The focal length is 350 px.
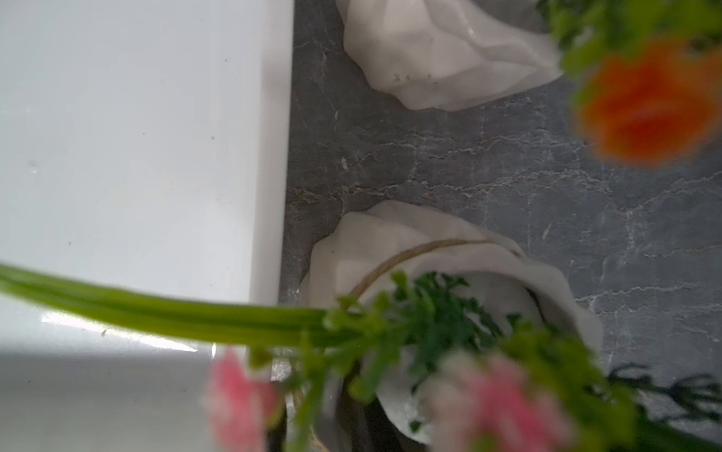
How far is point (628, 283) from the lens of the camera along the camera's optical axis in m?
0.202

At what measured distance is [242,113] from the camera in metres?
0.148

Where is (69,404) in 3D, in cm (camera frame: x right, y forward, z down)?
(-13.6, 15.4, 7.7)

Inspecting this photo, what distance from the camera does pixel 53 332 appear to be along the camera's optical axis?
0.485 feet

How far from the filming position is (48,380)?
0.151 m

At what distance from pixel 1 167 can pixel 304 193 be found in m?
0.129

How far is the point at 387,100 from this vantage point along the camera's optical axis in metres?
0.163

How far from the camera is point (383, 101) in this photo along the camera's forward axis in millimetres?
163

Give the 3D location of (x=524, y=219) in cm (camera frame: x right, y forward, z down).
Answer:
(7.9, 18.5, -0.4)

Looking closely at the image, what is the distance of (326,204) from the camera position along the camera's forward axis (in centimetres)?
16.5

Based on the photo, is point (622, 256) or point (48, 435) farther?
point (622, 256)

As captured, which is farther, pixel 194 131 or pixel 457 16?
pixel 194 131

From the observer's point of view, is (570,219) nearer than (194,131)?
No

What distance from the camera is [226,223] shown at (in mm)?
154

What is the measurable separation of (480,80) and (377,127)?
60 mm

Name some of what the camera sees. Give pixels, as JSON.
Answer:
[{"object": "pink-flowered pot", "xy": [371, 235]}]

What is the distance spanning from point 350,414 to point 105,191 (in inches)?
5.24

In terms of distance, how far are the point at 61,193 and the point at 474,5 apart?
6.65 inches
